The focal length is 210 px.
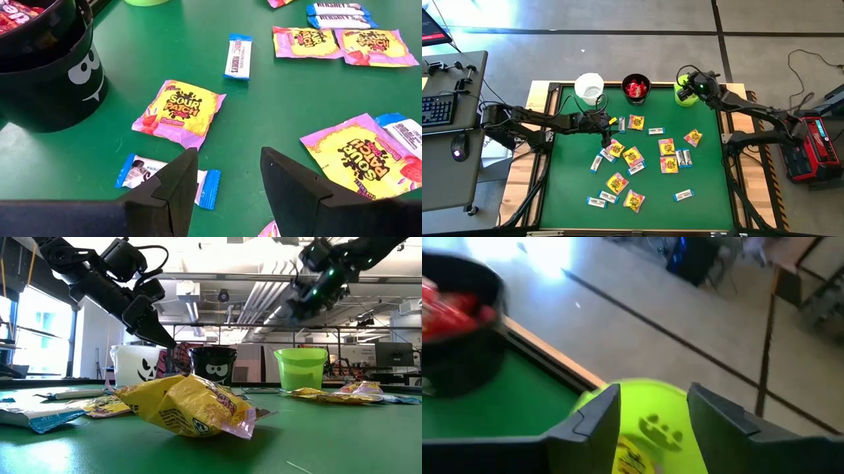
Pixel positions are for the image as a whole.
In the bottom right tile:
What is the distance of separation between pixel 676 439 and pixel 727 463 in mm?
185

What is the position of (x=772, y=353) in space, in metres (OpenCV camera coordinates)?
(1.358, -0.025, 2.119)

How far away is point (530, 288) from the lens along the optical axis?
172.6 cm

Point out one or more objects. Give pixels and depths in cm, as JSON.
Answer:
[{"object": "yellow packet", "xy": [631, 457], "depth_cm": 26.4}]

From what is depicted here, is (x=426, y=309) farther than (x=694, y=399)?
Yes

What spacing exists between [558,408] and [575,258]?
89.39 inches

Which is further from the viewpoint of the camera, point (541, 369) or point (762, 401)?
point (762, 401)

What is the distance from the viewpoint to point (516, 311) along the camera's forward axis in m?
1.530

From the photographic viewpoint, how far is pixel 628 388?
0.680 feet

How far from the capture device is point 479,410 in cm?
25.6

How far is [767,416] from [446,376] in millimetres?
1824

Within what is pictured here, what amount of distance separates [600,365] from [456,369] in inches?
47.76

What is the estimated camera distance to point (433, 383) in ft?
0.721

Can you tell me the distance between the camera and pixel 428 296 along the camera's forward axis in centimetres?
21.1

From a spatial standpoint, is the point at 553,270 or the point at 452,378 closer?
the point at 452,378

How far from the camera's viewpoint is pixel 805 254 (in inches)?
147.73

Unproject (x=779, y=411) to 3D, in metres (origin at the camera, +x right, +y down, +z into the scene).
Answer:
(1.094, 0.432, 1.626)

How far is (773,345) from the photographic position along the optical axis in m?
2.204
